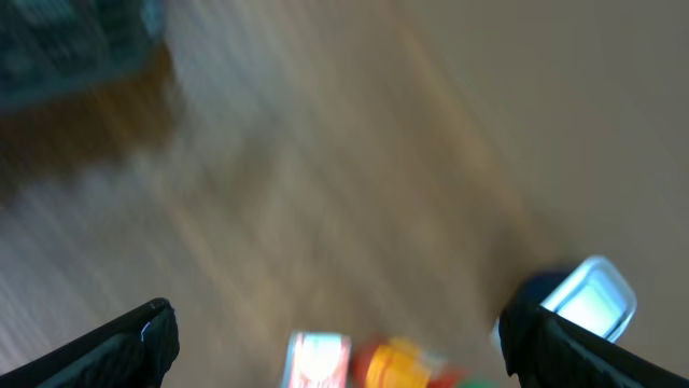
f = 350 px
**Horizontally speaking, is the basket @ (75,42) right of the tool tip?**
no

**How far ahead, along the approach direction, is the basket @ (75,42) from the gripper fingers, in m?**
about 0.201 metres

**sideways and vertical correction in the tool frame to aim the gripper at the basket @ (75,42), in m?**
0.194 metres to the left, 0.061 metres up

